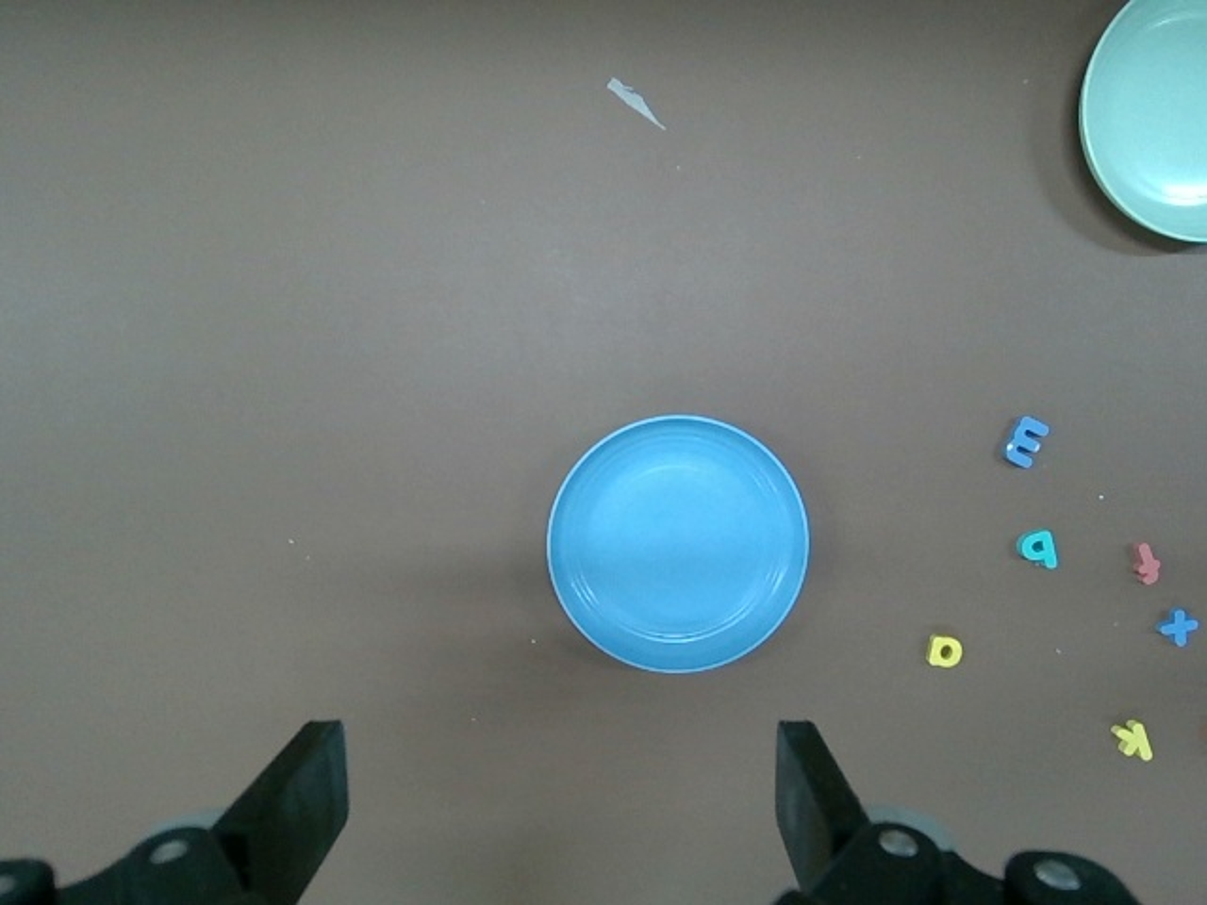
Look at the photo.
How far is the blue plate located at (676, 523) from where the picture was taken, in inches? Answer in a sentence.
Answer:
The blue plate located at (676, 523) sits about 22.3 inches away.
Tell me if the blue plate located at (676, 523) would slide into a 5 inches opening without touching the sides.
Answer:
no
